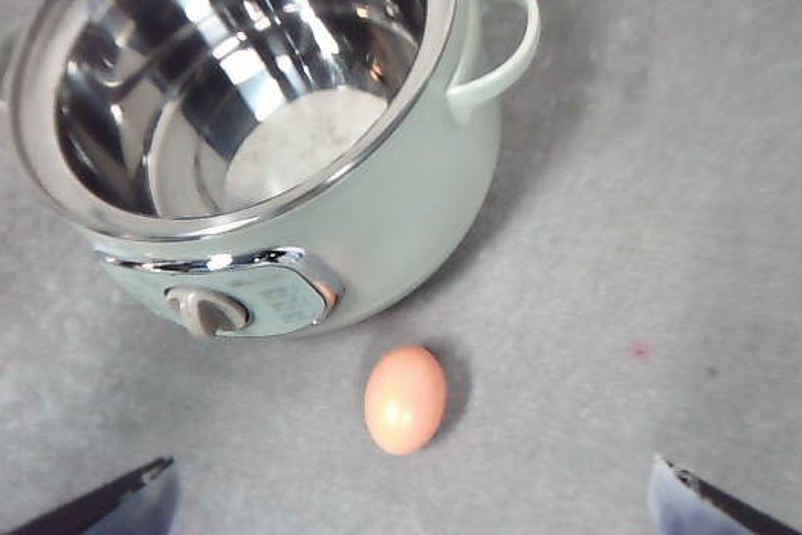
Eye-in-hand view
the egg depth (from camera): 35.1 centimetres
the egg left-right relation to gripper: left
